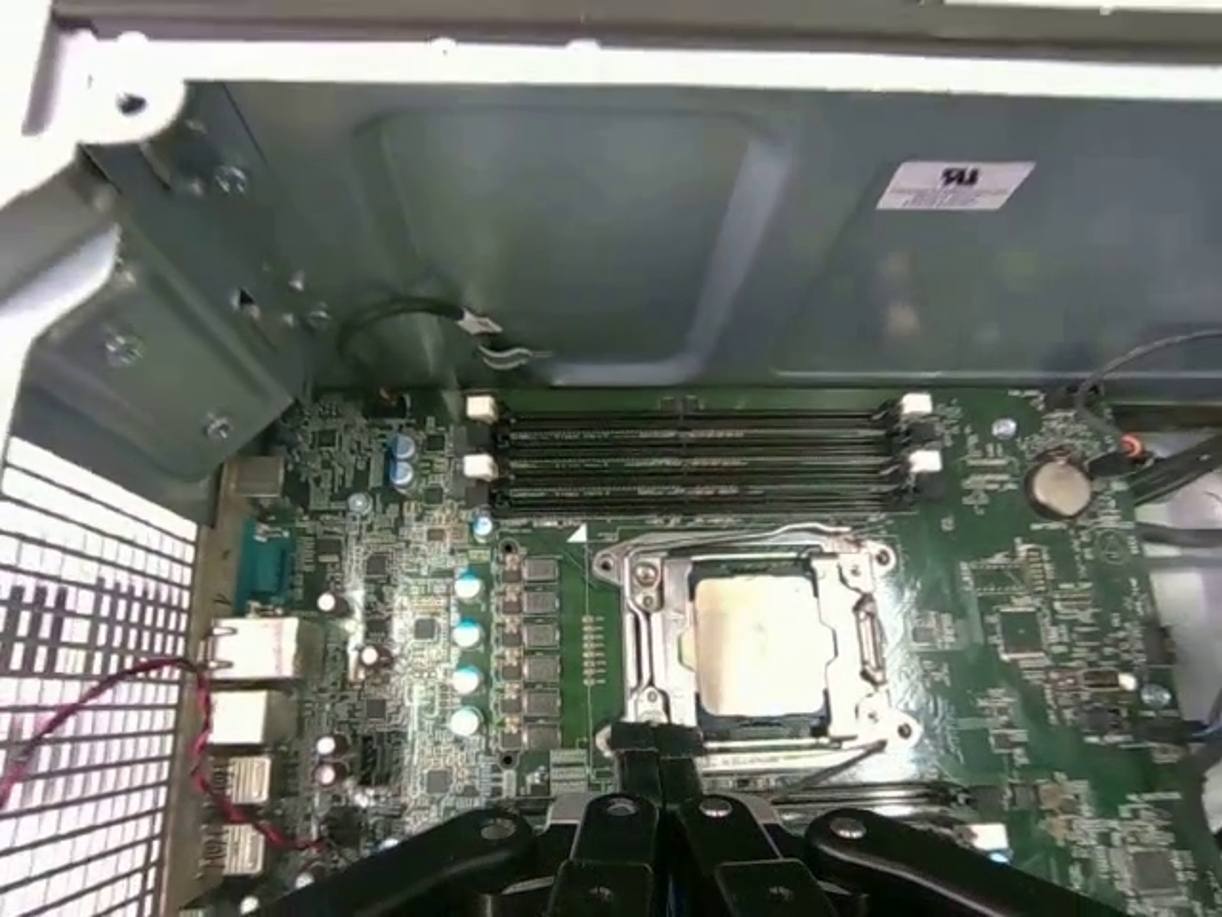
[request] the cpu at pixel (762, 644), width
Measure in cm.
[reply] 4.6 cm
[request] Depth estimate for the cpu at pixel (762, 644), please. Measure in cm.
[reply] 24.2 cm
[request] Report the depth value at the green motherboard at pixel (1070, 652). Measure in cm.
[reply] 25.5 cm
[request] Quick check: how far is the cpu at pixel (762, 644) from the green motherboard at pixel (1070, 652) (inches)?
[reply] 4.3 in
